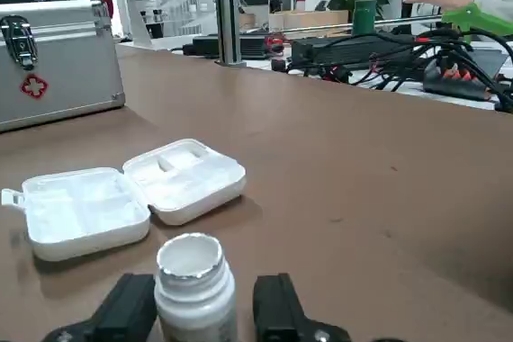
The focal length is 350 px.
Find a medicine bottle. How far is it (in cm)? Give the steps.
Pixel: (194, 322)
Endpoints: (156, 307), (235, 303)
Size in the image = sqrt((235 - 156)**2 + (307 - 303)**2) = 79 px
Actual size ~ 3.1 cm
Depth = focal length * actual size / size in the image = 350 * 3.1 / 79 = 13.7 cm
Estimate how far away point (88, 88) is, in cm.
51.6
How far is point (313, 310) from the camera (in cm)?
17.4
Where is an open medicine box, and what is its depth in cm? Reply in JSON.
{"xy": [126, 197], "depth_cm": 26.4}
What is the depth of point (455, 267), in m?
0.19
